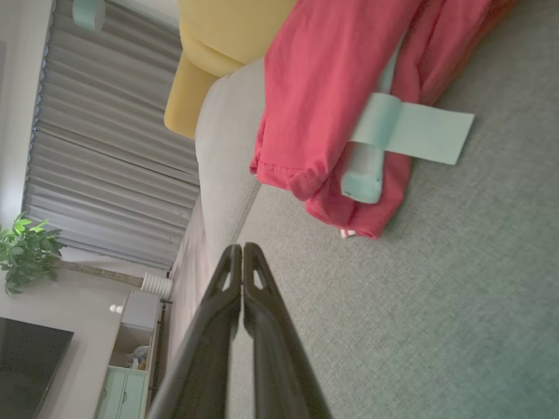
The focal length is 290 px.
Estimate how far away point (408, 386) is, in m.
0.129
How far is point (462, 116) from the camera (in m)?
0.132
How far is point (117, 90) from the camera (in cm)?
325.0
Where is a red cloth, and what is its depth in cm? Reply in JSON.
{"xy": [334, 44], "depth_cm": 16.0}
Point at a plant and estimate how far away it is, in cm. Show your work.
Pixel: (25, 247)
Edge pixels: (14, 220), (35, 280)
Size in pixels = √((35 − 14)² + (280 − 220)²) = 64 px
Actual size ≈ 68.5 cm
Distance from the camera = focal length × actual size / size in pixels = 290 × 68.5 / 64 = 310.4 cm
